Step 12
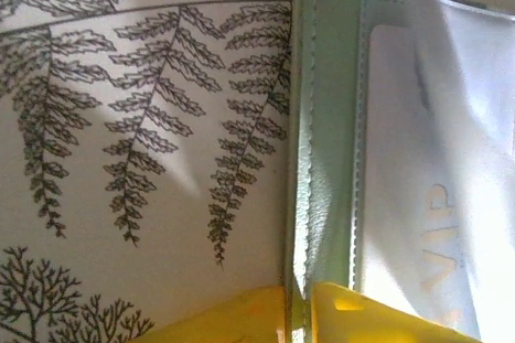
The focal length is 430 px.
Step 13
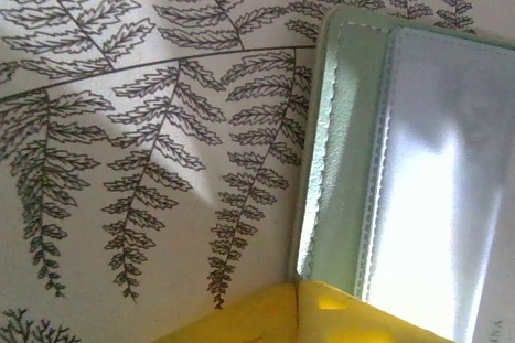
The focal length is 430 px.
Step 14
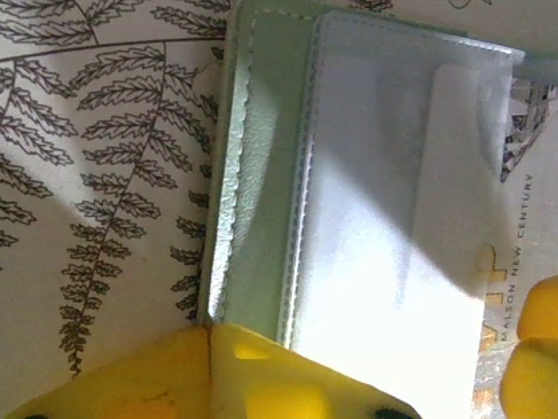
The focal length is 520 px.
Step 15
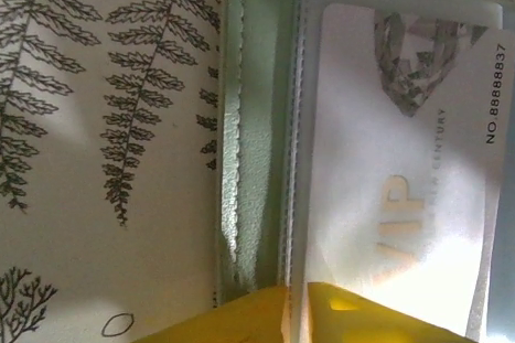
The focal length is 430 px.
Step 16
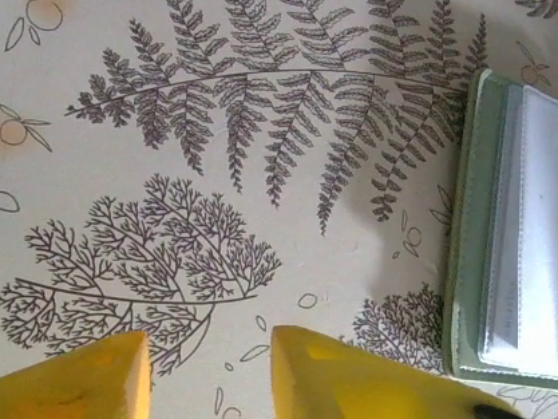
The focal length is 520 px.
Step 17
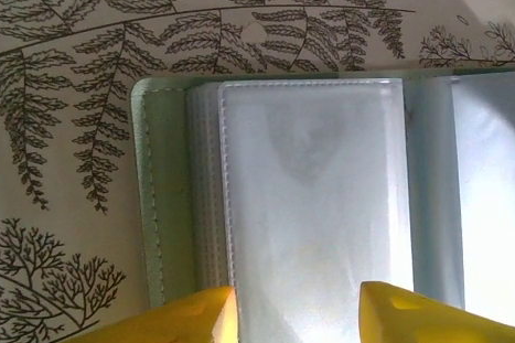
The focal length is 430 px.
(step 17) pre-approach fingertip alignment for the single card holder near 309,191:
Right: 0.1 inches, up: 0.6 inches.
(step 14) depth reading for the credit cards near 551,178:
4.8 inches.
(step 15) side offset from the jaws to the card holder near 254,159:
Left: 0.4 inches.
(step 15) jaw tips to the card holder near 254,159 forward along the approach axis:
0.4 inches.
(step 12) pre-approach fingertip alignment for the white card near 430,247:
Right: 1.3 inches, up: 0.1 inches.
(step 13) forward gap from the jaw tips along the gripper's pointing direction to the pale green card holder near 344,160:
0.5 inches.
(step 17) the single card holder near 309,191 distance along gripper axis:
1.0 inches.
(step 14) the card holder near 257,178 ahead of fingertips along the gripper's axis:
0.5 inches.
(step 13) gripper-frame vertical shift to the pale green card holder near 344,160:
Up: 1.1 inches.
